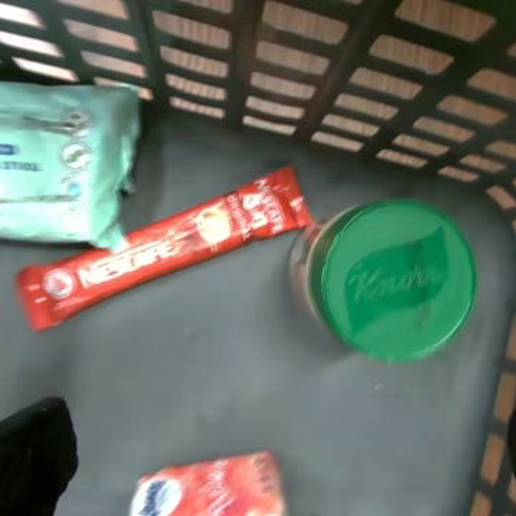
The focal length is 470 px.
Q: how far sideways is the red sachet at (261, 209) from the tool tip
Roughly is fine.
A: Something like 20 mm to the left.
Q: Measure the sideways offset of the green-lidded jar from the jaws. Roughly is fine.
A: Estimate: 33 mm to the right.
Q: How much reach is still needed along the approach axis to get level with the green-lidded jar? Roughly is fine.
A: Roughly 91 mm.
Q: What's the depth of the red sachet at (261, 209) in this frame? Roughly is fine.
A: Close to 249 mm.
